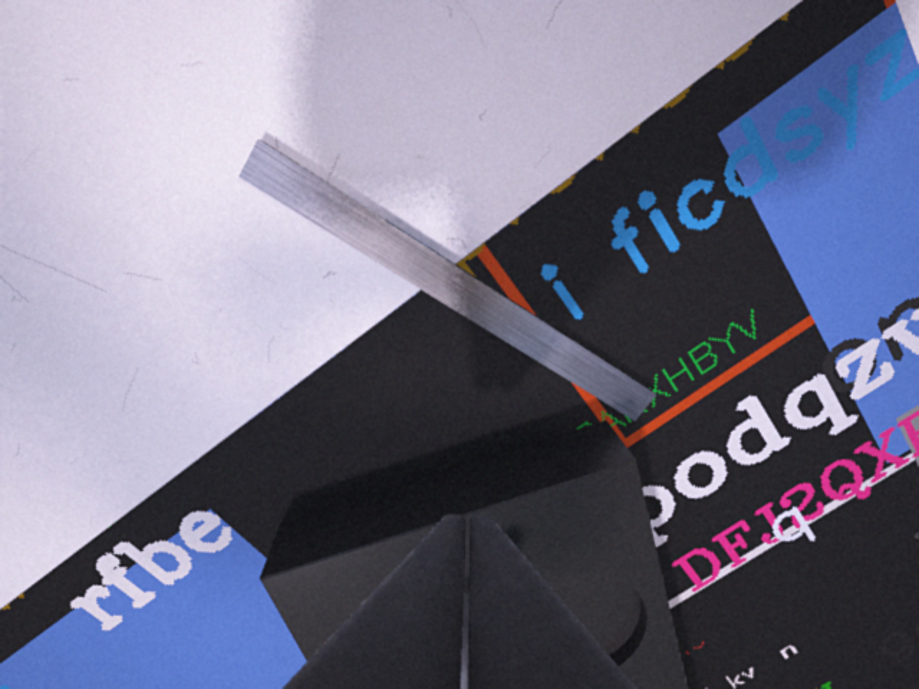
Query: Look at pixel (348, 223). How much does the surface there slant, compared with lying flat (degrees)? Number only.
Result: 0
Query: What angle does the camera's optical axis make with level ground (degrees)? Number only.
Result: 70
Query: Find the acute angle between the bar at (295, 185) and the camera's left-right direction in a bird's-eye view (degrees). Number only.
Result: 33
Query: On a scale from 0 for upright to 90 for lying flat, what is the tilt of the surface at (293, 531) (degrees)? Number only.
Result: 0
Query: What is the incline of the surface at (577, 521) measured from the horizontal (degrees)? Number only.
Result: 0
